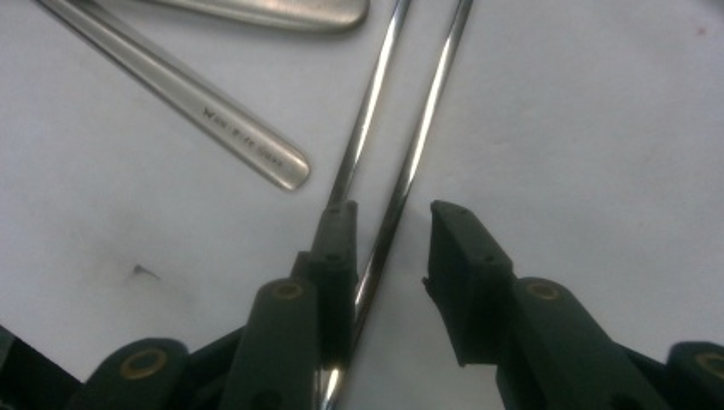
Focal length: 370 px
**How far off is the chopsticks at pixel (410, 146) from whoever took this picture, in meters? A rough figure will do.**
Approximately 0.12 m

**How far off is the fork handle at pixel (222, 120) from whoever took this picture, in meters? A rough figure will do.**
Approximately 0.12 m

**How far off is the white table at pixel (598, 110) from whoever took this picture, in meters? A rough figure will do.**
Approximately 0.12 m

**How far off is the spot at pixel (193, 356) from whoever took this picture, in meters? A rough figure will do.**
Approximately 0.06 m

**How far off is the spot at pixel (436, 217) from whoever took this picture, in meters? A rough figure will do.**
Approximately 0.09 m

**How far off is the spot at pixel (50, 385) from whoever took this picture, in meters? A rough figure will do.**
Approximately 0.13 m

